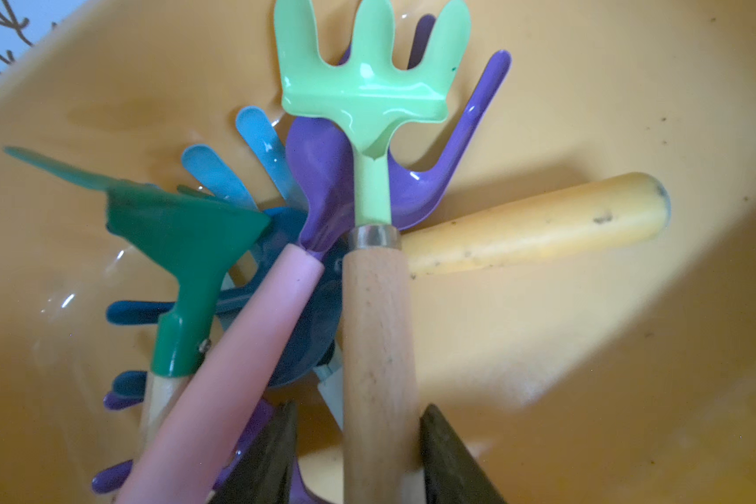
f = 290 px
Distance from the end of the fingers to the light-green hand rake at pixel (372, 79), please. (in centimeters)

11.7

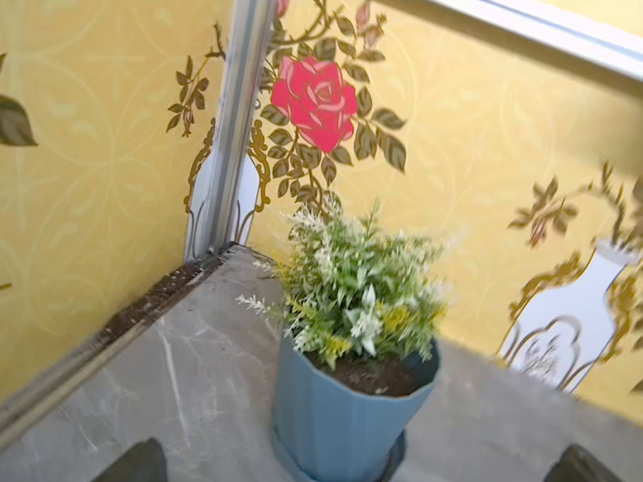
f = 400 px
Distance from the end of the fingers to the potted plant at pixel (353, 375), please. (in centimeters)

20.7

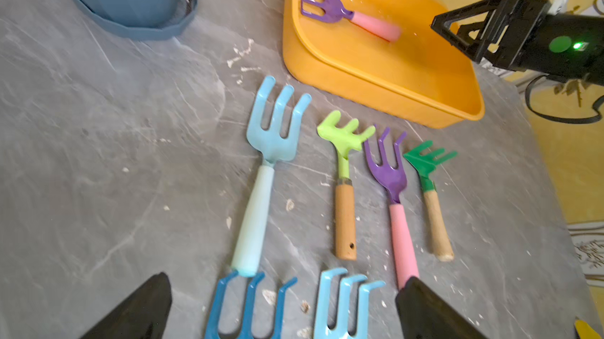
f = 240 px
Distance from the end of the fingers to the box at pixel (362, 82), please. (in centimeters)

27.4

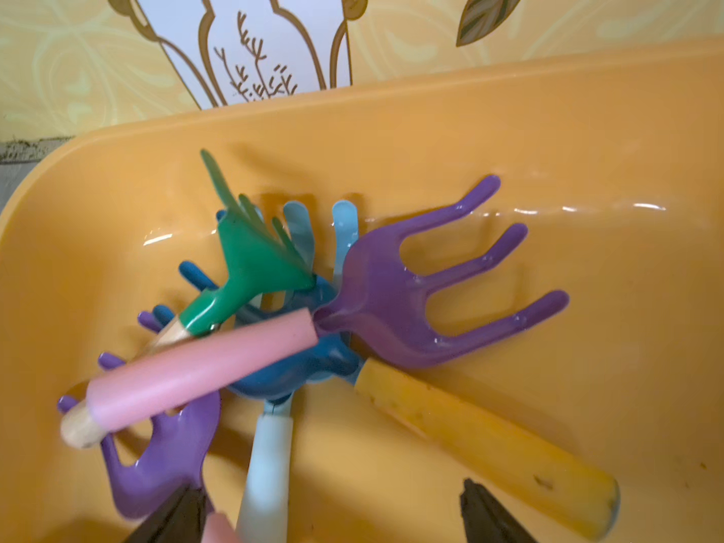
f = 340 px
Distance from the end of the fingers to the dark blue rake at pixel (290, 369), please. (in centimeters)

7.2

